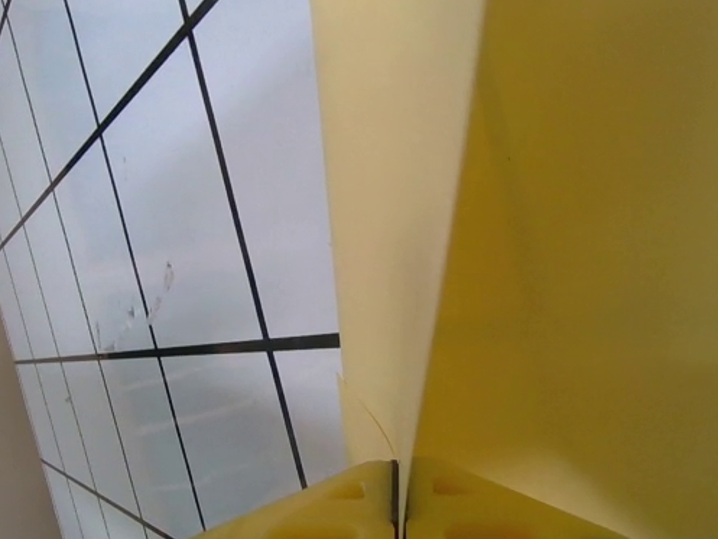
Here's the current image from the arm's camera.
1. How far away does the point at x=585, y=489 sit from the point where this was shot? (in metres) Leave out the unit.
0.095
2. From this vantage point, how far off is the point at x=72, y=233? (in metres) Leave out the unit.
0.321
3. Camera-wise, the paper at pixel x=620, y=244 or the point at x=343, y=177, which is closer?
paper at pixel x=620, y=244
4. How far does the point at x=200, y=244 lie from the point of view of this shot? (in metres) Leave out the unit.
0.201
